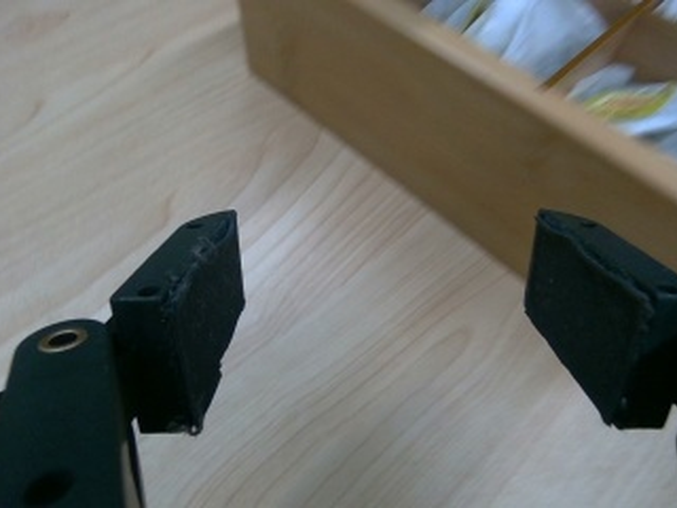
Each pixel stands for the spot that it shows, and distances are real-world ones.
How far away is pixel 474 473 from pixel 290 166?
5.82 inches

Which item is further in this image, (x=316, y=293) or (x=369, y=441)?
(x=316, y=293)

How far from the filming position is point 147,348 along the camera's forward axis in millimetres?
67

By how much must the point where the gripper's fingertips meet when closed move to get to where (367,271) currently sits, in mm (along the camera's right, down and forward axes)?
(-3, 1, 76)

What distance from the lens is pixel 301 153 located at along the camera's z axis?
0.220m

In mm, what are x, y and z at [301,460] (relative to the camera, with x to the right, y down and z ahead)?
(-12, 68, 152)

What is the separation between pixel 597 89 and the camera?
0.545ft

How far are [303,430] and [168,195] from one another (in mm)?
118

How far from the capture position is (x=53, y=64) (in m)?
0.249

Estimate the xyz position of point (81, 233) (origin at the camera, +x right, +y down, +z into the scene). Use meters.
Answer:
(-0.107, -0.008, 0.194)

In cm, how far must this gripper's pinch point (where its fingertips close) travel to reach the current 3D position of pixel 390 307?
7.0

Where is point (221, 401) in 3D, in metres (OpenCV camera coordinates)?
(-0.041, 0.051, 0.161)

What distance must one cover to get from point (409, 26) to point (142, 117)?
14.4 centimetres

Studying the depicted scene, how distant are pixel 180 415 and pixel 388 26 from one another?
14.2 centimetres

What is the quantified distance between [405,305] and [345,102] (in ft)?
0.304

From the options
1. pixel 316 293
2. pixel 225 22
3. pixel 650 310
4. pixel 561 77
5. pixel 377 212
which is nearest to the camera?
pixel 650 310

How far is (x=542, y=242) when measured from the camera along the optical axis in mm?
81

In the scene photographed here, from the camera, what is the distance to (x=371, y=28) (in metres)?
0.164

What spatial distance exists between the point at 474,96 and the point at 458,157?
0.091 feet

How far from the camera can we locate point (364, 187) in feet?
0.690

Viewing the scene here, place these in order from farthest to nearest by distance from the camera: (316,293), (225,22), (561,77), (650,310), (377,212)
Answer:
(225,22) > (377,212) > (316,293) > (561,77) > (650,310)

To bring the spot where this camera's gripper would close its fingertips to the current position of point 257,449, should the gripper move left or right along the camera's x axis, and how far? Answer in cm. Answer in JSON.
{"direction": "left", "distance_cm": 4.1}

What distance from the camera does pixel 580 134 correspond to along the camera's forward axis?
0.130 metres

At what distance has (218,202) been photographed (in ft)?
0.669

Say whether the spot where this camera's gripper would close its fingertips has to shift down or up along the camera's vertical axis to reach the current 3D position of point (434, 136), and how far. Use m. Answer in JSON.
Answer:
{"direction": "up", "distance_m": 0.051}

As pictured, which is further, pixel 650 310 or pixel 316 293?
pixel 316 293

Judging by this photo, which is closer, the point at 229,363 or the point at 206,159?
the point at 229,363
